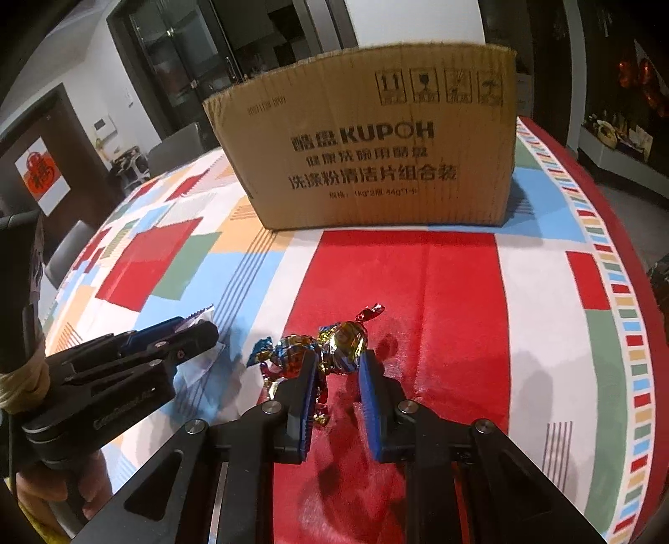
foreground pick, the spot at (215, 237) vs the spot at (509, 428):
The spot at (509, 428).
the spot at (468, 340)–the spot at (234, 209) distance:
0.321 m.
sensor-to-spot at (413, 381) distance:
0.141 m.
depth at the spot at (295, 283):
0.212 m.
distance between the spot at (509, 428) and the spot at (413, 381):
0.068 m.
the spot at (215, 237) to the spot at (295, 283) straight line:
0.157 m.
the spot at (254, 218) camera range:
0.294 m.
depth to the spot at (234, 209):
0.325 m.
